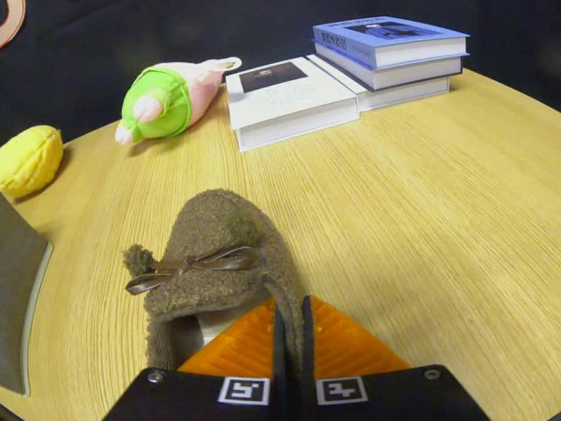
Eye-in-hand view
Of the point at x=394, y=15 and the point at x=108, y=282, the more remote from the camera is the point at x=394, y=15.
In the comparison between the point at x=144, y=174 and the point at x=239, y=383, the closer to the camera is the point at x=239, y=383.
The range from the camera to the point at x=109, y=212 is 32 centimetres.
